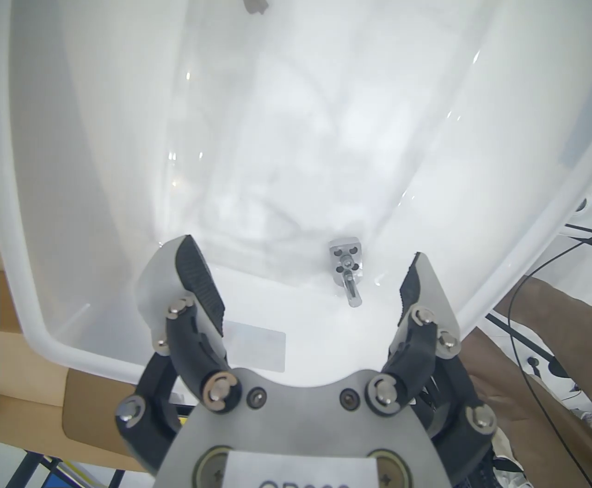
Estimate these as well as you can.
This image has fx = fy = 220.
Less than 80 millimeters from the camera: is that where the pin seen at column 347, row 270 is?
Options: Yes | No
No

Calculate the distance from the pin seen at column 347, row 270 to the spot at column 395, row 53.
Options: 268 millimeters | 146 millimeters
146 millimeters

Where along the depth axis is the spot at column 466, row 226, counting from the camera?
Options: 386 millimeters | 178 millimeters
178 millimeters

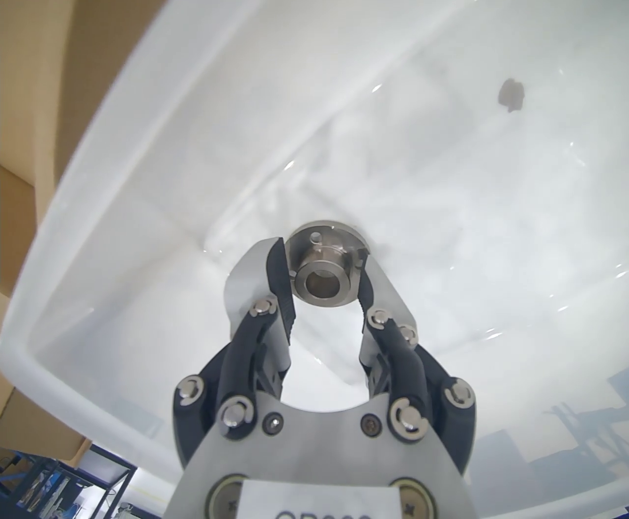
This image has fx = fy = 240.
Less than 270 millimeters from the camera: is that where the metal collar seen at column 322, row 284 is?
Options: Yes | No
Yes

Calculate the distance from the spot at column 371, row 143 to the metal collar seen at column 322, row 284.
Options: 30 millimeters | 49 millimeters | 19 millimeters | 80 millimeters
80 millimeters

Where along the depth axis is the spot at column 466, row 195, counting from the camera?
Options: 73 millimeters | 121 millimeters
121 millimeters

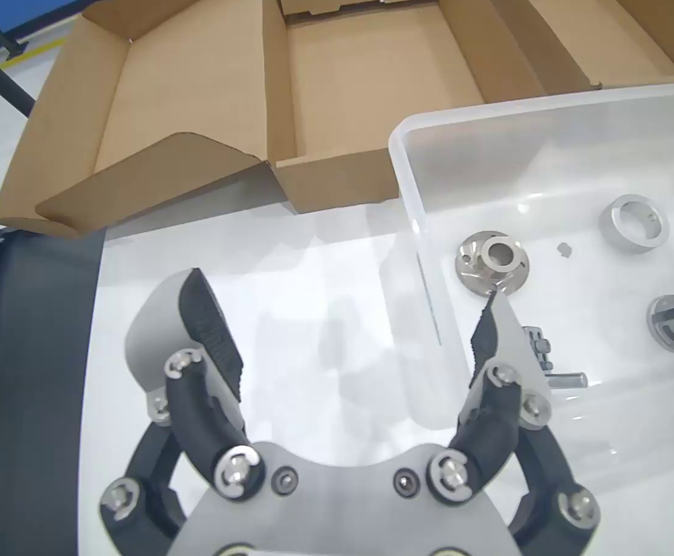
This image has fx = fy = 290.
Less than 200 millimeters from the camera: is that where the spot at column 62, row 500 is?
Options: No | Yes
No

Calculate the distance from the spot at column 43, row 41 to the spot at column 474, row 152.
Options: 1764 millimeters | 1106 millimeters
1764 millimeters

Where along the depth axis is the spot at column 45, row 171, counting from the camera?
Options: 121 millimeters | 59 millimeters | 29 millimeters | 246 millimeters
246 millimeters

